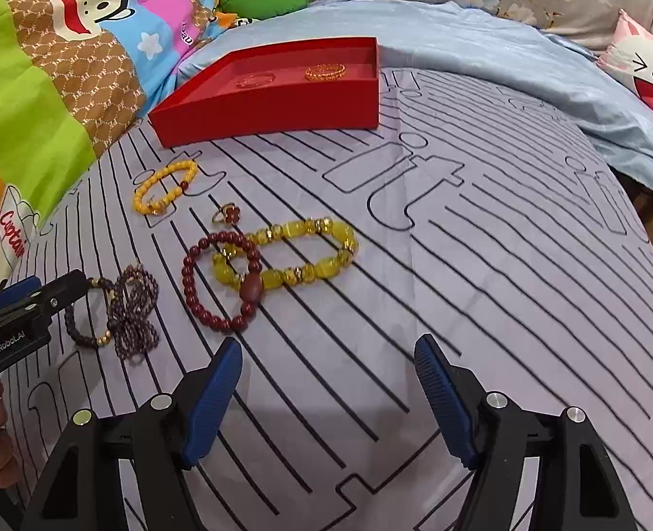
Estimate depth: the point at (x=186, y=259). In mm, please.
176
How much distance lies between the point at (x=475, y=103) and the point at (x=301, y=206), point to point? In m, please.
0.262
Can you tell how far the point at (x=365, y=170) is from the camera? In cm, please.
21.7
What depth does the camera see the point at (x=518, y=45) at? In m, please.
0.463
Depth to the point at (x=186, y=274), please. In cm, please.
17.1
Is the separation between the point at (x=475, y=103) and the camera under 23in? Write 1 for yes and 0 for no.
1
